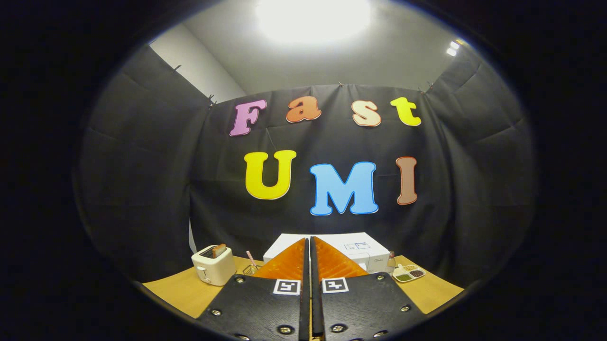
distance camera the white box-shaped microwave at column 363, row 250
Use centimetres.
44.7
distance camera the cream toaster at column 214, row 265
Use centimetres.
41.4
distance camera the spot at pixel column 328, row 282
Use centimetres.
6.3
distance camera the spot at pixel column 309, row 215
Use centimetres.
75.4
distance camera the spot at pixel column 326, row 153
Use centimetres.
81.2
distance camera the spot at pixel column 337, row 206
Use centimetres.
73.8
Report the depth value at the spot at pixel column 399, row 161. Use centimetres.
75.6
